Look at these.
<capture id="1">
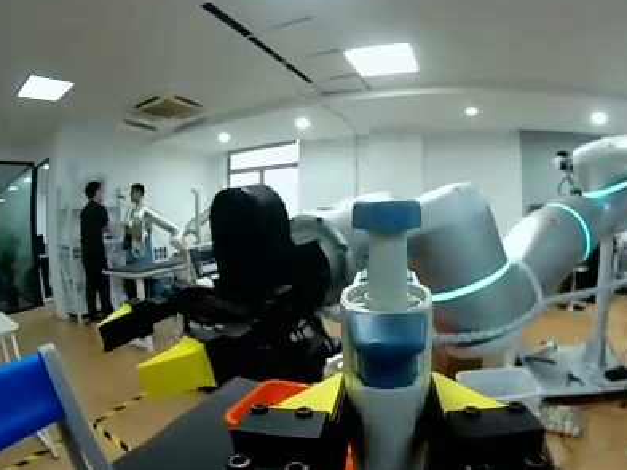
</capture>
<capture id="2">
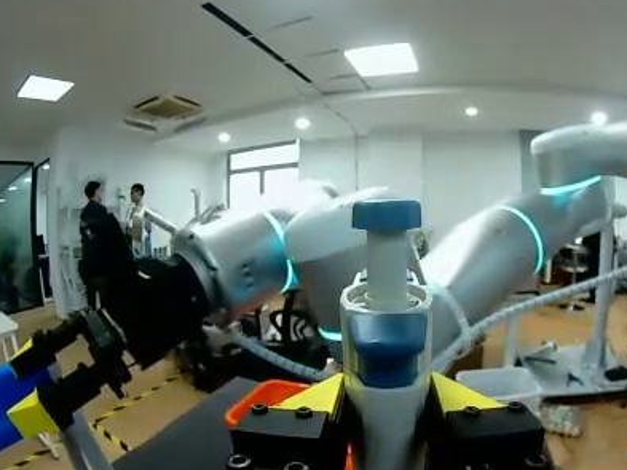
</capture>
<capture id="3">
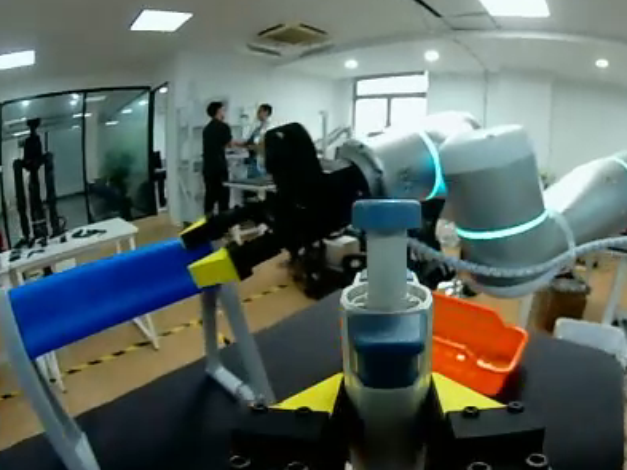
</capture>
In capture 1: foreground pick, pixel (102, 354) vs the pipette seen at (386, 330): The pipette seen at (386, 330)
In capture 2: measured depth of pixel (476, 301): 28 cm
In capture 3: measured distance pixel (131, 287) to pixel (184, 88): 477 cm
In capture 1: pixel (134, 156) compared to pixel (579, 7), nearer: Pixel (579, 7)
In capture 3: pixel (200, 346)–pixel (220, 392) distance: 156 cm
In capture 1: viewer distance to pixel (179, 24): 206 cm
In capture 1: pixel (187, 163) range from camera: 584 cm
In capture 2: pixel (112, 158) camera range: 429 cm
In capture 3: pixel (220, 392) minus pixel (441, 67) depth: -416 cm
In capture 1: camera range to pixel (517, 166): 442 cm
